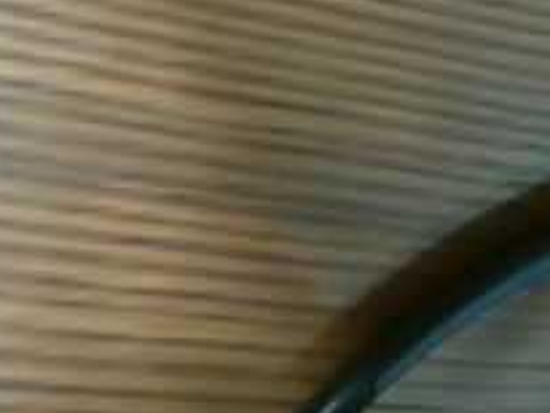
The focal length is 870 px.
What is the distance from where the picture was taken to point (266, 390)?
0.10 m

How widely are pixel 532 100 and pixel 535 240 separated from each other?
0.02 metres

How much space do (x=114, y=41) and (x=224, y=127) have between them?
14mm

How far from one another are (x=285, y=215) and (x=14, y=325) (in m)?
0.03

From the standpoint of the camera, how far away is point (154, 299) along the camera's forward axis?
0.307 feet

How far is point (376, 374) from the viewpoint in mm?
100

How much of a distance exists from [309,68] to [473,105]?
1.9 centimetres

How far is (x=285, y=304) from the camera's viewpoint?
0.10 meters

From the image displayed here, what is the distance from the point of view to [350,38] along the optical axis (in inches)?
3.56

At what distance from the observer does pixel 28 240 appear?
89 mm

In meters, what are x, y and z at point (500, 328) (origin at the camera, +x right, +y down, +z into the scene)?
(0.027, 0.015, 0.104)

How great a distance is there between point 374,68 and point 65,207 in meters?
0.04

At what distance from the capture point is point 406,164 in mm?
96

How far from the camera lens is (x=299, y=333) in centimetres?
9.8

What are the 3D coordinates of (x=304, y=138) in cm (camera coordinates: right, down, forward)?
(0.3, -0.7, 9.2)

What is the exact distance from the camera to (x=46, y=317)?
9.2 cm

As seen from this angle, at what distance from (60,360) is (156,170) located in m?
0.02

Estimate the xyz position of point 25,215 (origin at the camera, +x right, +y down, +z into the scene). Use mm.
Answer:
(-24, 1, 89)
